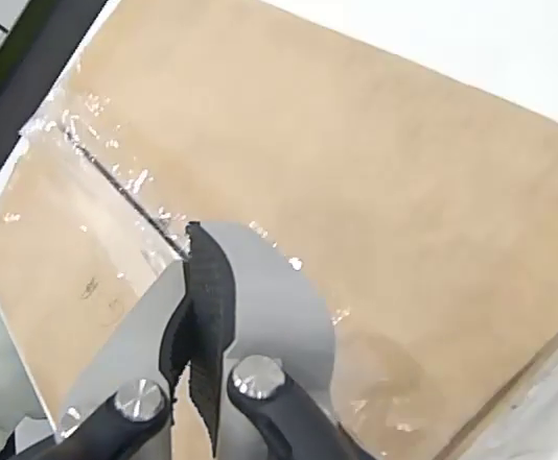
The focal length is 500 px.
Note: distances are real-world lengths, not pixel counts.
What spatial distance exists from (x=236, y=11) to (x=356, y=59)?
0.082m

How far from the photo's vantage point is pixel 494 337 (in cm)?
15.9

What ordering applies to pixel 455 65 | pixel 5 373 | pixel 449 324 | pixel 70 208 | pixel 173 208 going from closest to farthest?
pixel 449 324 < pixel 173 208 < pixel 70 208 < pixel 455 65 < pixel 5 373

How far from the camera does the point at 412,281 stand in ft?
0.579

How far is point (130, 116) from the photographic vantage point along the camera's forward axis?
0.914ft

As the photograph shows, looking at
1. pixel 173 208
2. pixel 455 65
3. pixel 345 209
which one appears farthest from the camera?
pixel 455 65

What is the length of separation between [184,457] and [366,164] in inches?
5.42

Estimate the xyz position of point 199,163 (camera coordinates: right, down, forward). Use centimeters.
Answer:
(-4.1, -3.3, 24.2)

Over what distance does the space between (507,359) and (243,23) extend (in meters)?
0.196

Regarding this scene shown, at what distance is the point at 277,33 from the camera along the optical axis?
0.795 feet

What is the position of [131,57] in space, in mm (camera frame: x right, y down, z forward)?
(-91, -105, 296)

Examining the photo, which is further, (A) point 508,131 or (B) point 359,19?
(B) point 359,19

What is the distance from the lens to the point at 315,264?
0.195m

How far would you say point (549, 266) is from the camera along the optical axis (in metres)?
0.159

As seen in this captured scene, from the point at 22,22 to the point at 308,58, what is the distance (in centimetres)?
102.5

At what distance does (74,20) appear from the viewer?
3.155ft

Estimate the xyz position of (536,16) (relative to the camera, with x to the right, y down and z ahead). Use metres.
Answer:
(0.171, -0.143, 0.356)

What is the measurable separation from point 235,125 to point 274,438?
0.183 meters

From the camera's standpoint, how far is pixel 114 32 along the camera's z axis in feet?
1.030

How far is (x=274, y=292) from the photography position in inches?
3.97

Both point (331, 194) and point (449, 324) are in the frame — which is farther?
point (331, 194)

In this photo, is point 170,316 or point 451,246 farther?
point 451,246

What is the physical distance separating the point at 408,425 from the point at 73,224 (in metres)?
0.211
